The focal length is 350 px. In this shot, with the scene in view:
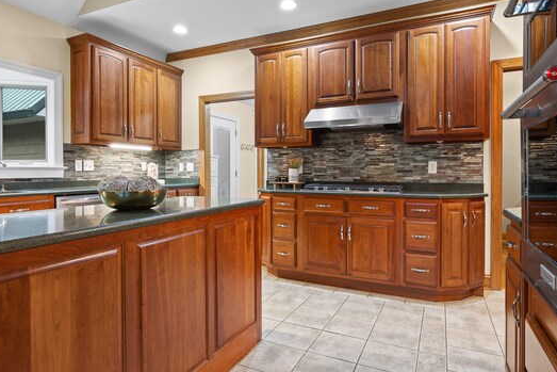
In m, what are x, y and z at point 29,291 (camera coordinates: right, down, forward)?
(-0.73, 0.31, 1.01)

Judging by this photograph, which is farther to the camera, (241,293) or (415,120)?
(415,120)

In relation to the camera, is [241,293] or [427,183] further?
[427,183]

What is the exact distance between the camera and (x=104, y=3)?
3.44 metres

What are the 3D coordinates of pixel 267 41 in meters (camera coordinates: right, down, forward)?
(-0.13, -1.79, 4.20)

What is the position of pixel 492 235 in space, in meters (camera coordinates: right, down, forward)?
(2.01, 0.46, 3.29)

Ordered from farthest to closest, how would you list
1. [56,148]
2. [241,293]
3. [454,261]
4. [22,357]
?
1. [56,148]
2. [454,261]
3. [241,293]
4. [22,357]

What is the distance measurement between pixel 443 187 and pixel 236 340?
2.48 meters

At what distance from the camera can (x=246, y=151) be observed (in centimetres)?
689

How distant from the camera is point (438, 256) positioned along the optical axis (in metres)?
2.97

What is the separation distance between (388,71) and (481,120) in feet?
3.07

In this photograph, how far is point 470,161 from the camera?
3.35 metres

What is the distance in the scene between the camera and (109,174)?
429cm

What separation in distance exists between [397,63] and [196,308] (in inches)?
110

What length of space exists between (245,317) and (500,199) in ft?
8.57

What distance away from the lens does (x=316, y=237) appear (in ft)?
11.2

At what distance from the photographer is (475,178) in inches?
131

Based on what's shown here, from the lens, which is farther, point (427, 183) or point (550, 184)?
point (427, 183)

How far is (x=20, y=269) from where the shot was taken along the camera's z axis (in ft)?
3.26

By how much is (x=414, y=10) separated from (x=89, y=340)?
12.3 ft

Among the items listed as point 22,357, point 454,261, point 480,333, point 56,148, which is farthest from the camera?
point 56,148

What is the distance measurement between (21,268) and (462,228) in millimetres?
3038

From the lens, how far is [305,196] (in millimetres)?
3445
